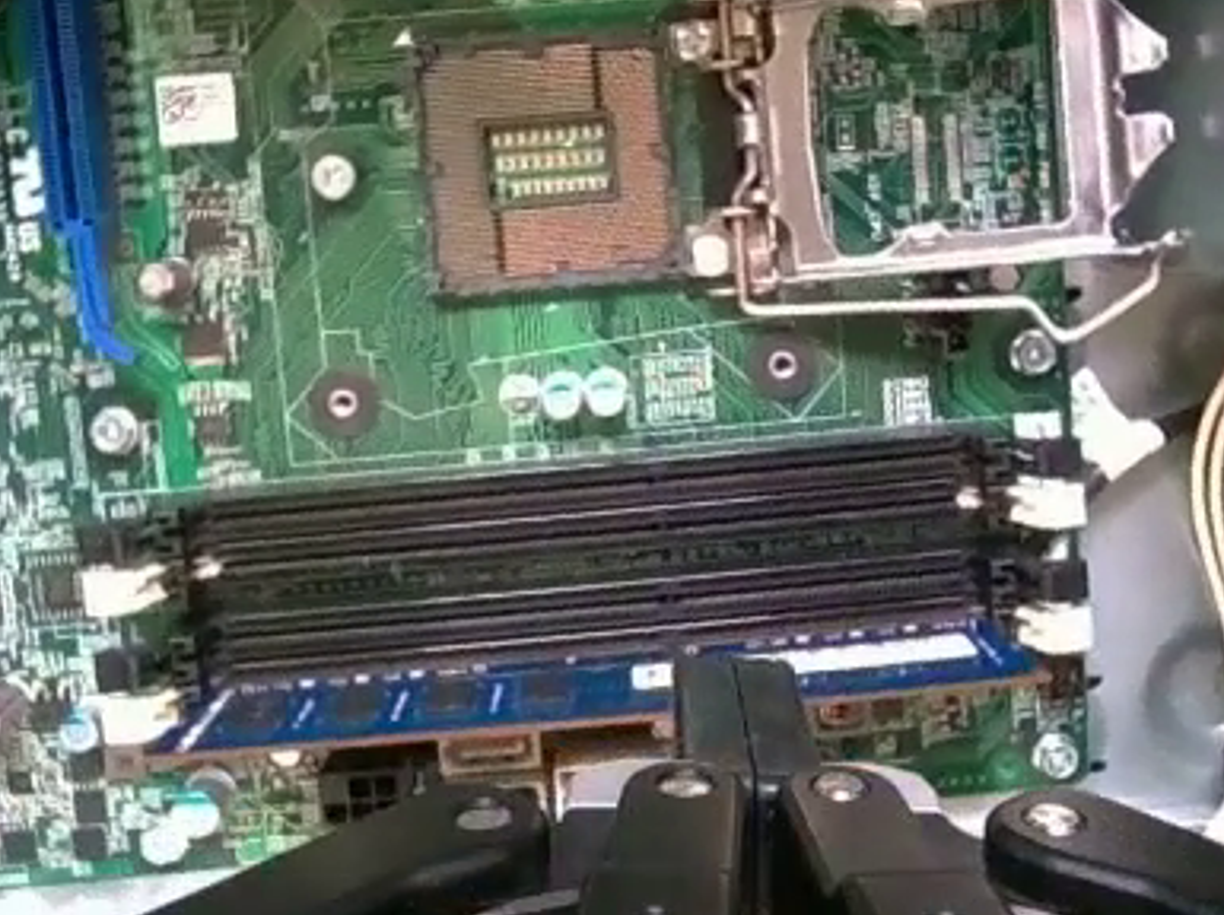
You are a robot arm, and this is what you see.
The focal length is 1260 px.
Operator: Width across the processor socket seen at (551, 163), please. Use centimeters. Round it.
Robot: The real width of the processor socket seen at (551, 163) is roughly 4 cm.
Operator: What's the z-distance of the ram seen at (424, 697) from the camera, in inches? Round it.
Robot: The camera is separated from the ram seen at (424, 697) by 8 in.
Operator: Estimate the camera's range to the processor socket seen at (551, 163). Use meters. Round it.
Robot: The z-distance from the camera to the processor socket seen at (551, 163) is 0.21 m.
